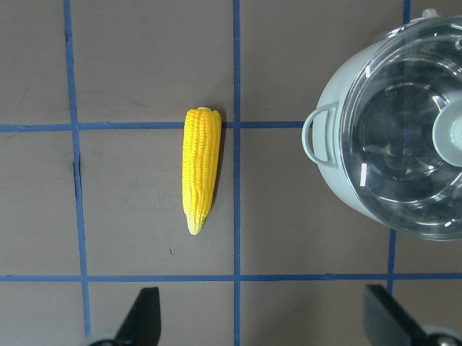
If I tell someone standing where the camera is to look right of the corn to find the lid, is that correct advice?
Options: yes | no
yes

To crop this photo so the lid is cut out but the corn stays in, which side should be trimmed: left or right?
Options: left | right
right

